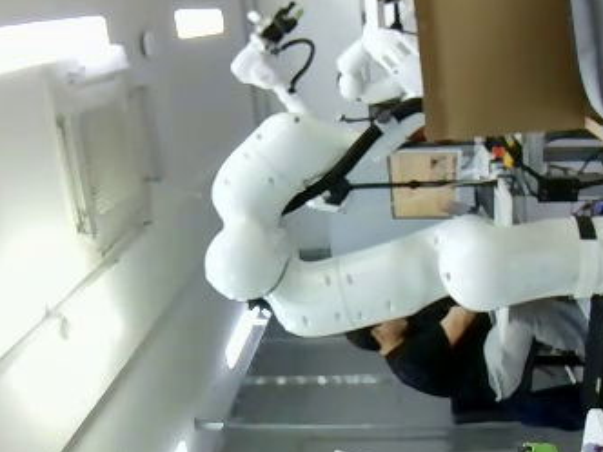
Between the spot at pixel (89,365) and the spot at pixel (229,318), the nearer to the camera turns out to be the spot at pixel (89,365).
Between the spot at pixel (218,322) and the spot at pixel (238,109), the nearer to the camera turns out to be the spot at pixel (218,322).
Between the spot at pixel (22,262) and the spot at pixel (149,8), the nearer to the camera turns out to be the spot at pixel (22,262).
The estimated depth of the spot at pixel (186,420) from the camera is three hundred eighty-five centimetres.
